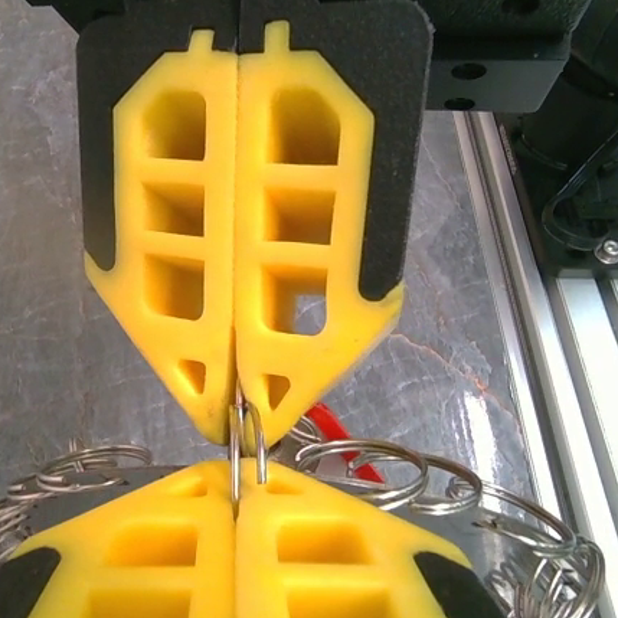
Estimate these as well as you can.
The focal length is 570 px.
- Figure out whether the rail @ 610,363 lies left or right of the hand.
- Right.
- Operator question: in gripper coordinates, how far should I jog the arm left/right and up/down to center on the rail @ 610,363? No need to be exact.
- Right by 20 centimeters / down by 10 centimeters.
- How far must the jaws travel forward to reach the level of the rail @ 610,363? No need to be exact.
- 18 centimeters.
